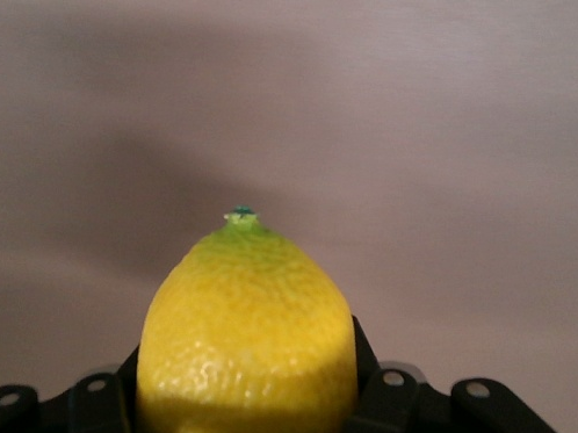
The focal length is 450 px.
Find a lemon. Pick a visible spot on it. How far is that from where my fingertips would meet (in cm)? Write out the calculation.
Where the fingertips would meet: pixel (258, 332), depth ~ 16.4 cm
Lemon: pixel (247, 346), depth ~ 10.3 cm
Ahead = object depth - fingertip depth = 10.3 - 16.4 = -6.1 cm
Right of the fingertips ~ 0.1 cm
Down from the fingertips ~ -1.9 cm
Straight-line distance = sqrt(ahead**2 + right**2 + down**2) = sqrt((-6.1)**2 + 0.1**2 + (-1.9)**2) = 6.4 cm
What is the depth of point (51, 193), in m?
0.254
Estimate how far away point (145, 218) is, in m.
0.260
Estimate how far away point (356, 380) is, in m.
0.117
